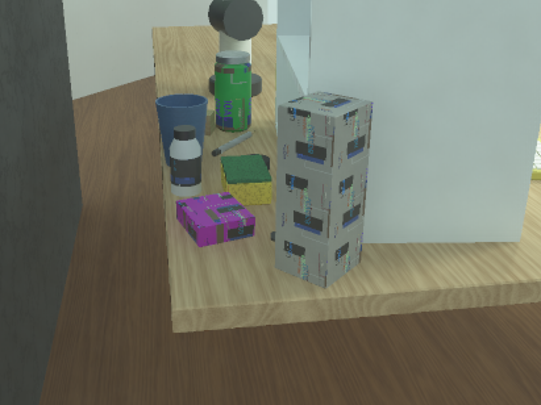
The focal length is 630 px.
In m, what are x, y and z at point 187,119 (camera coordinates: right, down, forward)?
(-0.124, -0.125, 0.920)

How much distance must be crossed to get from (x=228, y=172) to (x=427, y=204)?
264 millimetres

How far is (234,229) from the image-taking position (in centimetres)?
74.8

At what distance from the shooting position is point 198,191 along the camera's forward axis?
0.874 m

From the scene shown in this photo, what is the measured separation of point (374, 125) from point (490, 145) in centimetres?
13.4

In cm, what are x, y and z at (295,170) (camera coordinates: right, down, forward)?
(2.5, -3.3, 63.4)

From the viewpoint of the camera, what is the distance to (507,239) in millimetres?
766

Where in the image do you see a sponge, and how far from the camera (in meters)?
[246, 179], 0.828 meters

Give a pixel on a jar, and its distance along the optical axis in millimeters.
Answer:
(233, 91), 1092 millimeters

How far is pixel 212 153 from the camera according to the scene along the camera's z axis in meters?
1.011

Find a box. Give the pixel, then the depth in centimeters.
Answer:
(321, 186), 62.0 centimeters

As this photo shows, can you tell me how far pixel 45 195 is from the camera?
5.493 ft

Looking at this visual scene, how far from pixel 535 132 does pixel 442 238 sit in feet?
0.520

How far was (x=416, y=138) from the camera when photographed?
0.704m

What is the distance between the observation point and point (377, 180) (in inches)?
28.45

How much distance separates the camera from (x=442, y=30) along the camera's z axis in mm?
656
